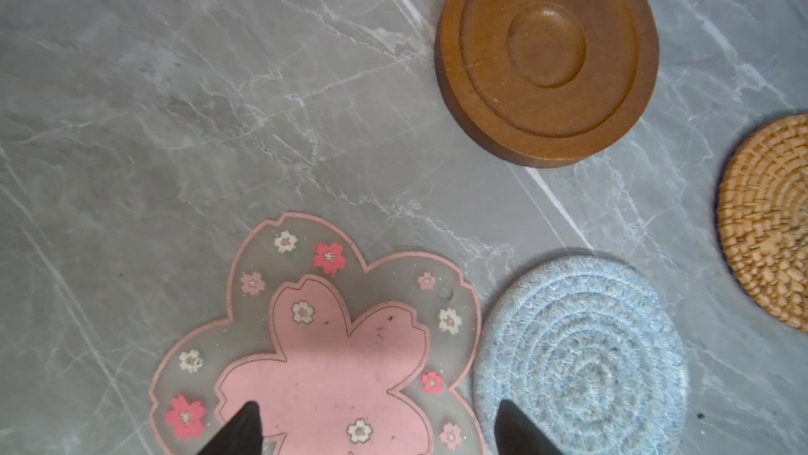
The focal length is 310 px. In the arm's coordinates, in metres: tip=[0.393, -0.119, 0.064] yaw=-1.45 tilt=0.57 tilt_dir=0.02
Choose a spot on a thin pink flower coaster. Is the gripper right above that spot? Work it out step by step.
Thin pink flower coaster: at (331, 369)
Spot straight below the gripper: (369, 371)
Error right in the picture ≈ -0.018 m
Error up in the picture ≈ 0.001 m
Picture right, in the arm's axes = (cos(yaw), sin(yaw)) = (cos(-1.45), sin(-1.45)) = (0.121, -0.993)
Picture up, in the arm's axes = (-sin(yaw), cos(yaw)) = (0.993, 0.121)
Move = error right · picture right + error up · picture up = -0.018 · (0.121, -0.993) + 0.001 · (0.993, 0.121) = (-0.001, 0.018) m
Goal = tip + move = (0.393, -0.119) + (-0.001, 0.018) = (0.392, -0.101) m
Length of the move = √((-0.001)² + 0.018²) = 0.018 m
Lined up (within 0.02 m)? 0.018 < 0.02, so yes
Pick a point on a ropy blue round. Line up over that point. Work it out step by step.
Ropy blue round: at (581, 378)
Spot straight below the gripper: (369, 371)
Error right in the picture ≈ 0.099 m
Error up in the picture ≈ -0.003 m
Picture right, in the arm's axes = (cos(yaw), sin(yaw)) = (cos(-1.45), sin(-1.45)) = (0.121, -0.993)
Picture up, in the arm's axes = (-sin(yaw), cos(yaw)) = (0.993, 0.121)
Move = error right · picture right + error up · picture up = 0.099 · (0.121, -0.993) + (-0.003) · (0.993, 0.121) = (0.009, -0.099) m
Goal = tip + move = (0.393, -0.119) + (0.009, -0.099) = (0.402, -0.218) m
Length of the move = √(0.009² + (-0.099)²) = 0.099 m
Lined up already (within 0.02 m)? 0.099 ≥ 0.02, so no
